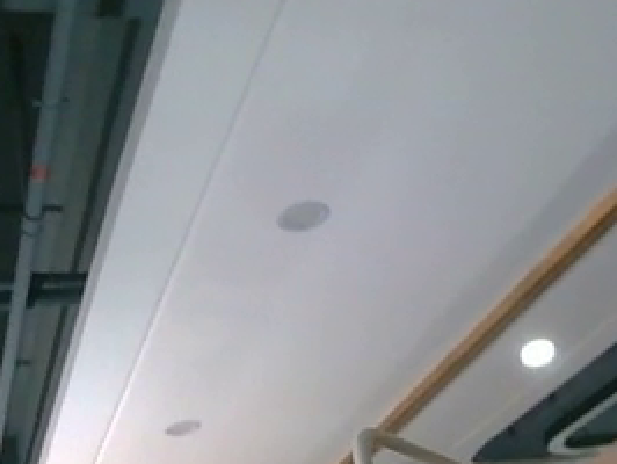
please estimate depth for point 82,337 2.7 m.
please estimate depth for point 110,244 2.4 m.
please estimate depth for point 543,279 3.1 m.
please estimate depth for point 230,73 1.9 m.
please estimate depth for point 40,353 4.3 m.
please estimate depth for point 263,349 3.1 m.
